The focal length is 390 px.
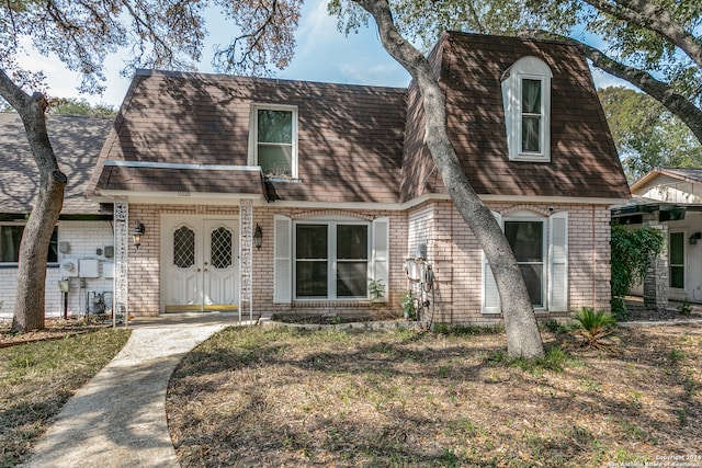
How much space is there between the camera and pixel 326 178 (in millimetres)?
9109

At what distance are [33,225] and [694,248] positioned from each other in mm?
16662

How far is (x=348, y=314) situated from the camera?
909 centimetres

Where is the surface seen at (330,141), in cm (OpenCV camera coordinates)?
(-49, -222, 947)

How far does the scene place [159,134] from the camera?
8.92 metres

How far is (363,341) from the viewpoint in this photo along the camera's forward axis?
6770mm

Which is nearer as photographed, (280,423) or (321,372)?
(280,423)

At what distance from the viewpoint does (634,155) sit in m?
30.2

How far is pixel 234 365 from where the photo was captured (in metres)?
5.42

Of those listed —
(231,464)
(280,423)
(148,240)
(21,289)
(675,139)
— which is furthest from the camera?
(675,139)

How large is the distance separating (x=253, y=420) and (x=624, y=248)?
29.2 feet

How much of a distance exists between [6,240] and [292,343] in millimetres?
7737

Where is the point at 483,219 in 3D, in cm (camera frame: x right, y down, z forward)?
(191, -21, 569)

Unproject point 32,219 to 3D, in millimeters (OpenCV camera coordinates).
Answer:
(-5943, -266, 7344)

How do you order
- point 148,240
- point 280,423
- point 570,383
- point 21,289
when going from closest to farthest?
point 280,423, point 570,383, point 21,289, point 148,240

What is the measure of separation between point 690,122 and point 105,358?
10.8 m

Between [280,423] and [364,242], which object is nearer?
[280,423]

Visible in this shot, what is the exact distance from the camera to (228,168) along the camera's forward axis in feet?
25.2

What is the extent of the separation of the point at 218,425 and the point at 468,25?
15.7m

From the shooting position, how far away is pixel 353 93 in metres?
10.1

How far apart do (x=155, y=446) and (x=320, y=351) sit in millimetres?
2999

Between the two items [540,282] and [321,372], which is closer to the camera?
[321,372]

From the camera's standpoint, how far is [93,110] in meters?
28.2
